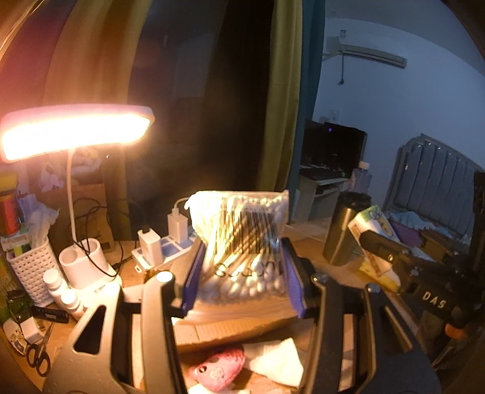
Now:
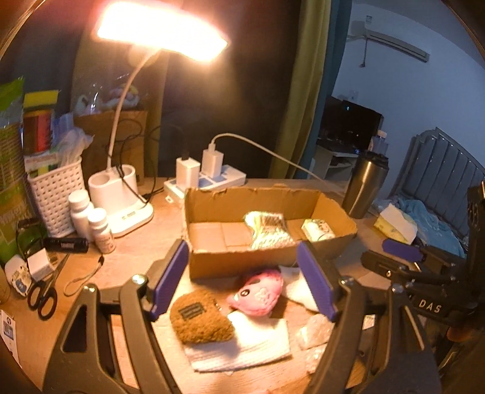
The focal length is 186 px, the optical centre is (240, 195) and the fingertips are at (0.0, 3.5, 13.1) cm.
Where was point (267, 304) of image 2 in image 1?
[220, 382]
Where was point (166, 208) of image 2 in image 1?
[136, 278]
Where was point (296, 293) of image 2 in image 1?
[259, 367]
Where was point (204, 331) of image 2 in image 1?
out of view
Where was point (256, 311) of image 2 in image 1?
[212, 388]
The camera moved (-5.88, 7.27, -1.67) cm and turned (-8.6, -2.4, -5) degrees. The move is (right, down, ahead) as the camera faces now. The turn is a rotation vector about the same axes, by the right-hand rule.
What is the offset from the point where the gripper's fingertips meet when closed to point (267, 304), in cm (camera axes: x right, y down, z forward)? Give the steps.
Same point in image 1: (220, 382)
Lens distortion: too large to triangulate
Depth by eye ≈ 17.3 cm
Right of the camera ≈ 2.8 cm
Down from the camera ≈ 11.6 cm
From the fingertips = (right, down, depth) − fingertips = (2.8, 11.6, 17.3) − (0.0, 3.5, 13.1) = (2.8, 8.1, 4.2) cm
Is that point where the fingertips would close? no
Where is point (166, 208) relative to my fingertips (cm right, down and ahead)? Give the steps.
Same point in image 1: (136, 278)
Lens distortion: too large to triangulate
Depth by eye ≈ 33.1 cm
Right of the camera ≈ -14.0 cm
Down from the camera ≈ 2.4 cm
From the fingertips = (right, down, depth) − fingertips = (-14.0, 2.4, 33.1) − (0.0, 3.5, 13.1) = (-14.0, -1.1, 20.0) cm
Is that point where the fingertips would close? no
